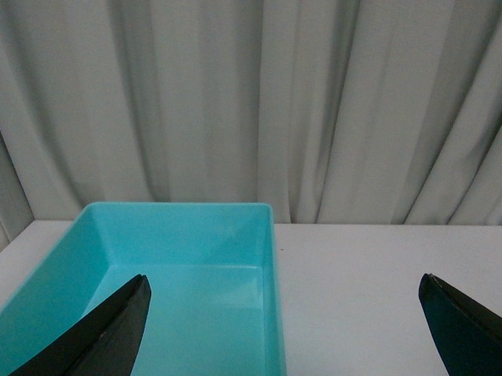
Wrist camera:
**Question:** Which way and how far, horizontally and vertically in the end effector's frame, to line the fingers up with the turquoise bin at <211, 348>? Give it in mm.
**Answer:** Left: 50 mm, down: 247 mm

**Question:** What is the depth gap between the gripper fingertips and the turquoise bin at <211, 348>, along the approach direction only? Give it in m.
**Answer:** 0.161 m

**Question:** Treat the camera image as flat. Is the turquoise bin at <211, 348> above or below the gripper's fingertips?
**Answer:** Below

